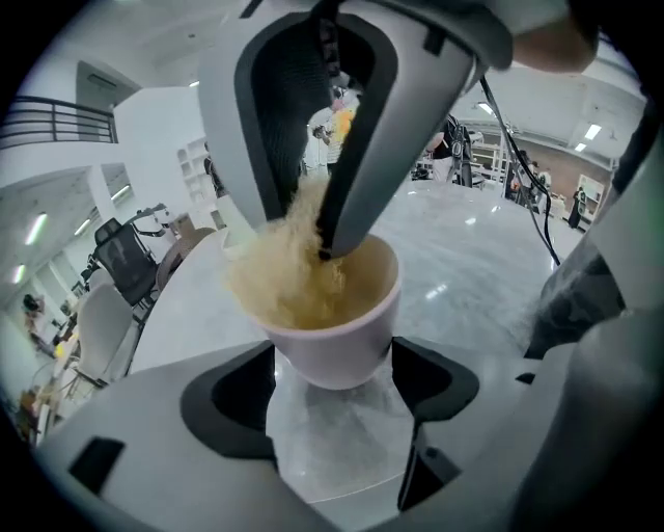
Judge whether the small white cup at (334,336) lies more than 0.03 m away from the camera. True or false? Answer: true
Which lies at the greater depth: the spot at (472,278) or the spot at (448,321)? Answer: the spot at (472,278)
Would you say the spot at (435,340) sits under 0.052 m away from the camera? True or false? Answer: false
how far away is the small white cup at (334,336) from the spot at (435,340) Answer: roughly 0.124 m
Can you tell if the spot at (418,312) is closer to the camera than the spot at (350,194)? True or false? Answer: false
